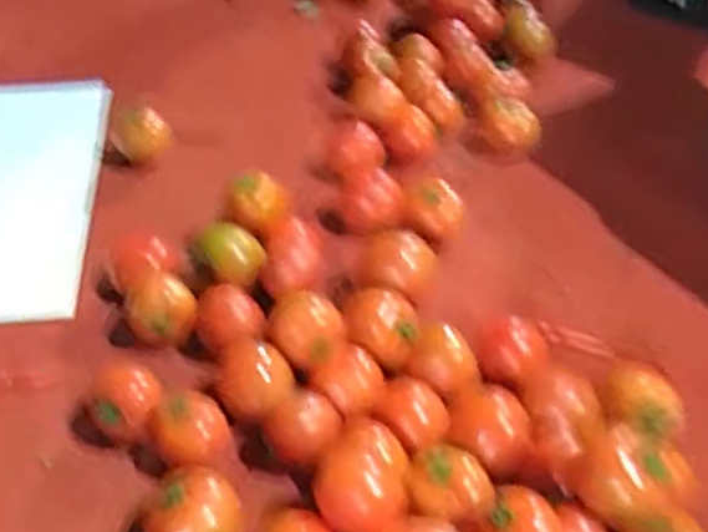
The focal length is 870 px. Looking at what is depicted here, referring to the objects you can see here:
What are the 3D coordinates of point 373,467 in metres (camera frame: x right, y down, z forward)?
(0.014, 0.145, 0.633)

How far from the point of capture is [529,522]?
1.976ft

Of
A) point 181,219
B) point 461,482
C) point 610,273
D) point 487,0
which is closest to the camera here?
point 461,482

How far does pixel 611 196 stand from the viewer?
1.03 meters

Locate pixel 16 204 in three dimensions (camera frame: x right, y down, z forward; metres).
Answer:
(-0.453, -0.082, 1.131)

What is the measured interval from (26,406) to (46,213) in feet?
1.48

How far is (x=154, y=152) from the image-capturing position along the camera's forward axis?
0.98m

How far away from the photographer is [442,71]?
110.6 centimetres

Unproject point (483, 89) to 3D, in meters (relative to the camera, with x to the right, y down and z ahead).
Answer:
(0.155, -0.214, 1.064)

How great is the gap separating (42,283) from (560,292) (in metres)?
0.67

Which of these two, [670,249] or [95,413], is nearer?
[95,413]

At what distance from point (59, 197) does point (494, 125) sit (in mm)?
568

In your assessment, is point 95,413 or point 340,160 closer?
point 95,413

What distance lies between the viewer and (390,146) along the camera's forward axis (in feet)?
3.34

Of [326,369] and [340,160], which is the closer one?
[326,369]

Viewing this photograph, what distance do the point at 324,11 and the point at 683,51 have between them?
1.632 ft

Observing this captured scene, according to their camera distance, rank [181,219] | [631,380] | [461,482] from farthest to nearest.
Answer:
[181,219] → [631,380] → [461,482]

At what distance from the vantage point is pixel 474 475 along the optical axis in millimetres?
672

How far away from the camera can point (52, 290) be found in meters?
1.14

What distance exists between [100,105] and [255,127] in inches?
9.35

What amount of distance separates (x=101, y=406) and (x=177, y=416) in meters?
0.07

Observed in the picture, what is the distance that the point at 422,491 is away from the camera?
656 mm

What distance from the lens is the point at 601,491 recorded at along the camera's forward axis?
63.6cm
